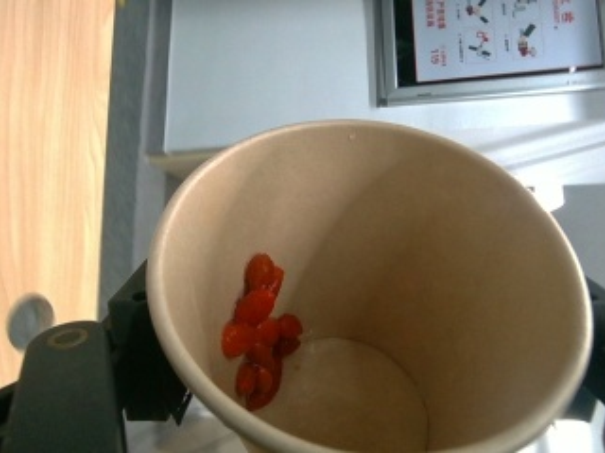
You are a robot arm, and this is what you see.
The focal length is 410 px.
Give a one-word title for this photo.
Cup
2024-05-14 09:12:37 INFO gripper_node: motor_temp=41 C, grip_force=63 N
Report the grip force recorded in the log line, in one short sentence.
The recorded grip force is 63 N.
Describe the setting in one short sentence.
It looks like an indoor space with a light wood surface, pale grey panels and a framed notice on the wall.
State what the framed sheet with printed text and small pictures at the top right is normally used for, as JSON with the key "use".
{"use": "giving people information or instructions"}
Quick one: depth of the tan paper cup @ (371,284)?
141 mm
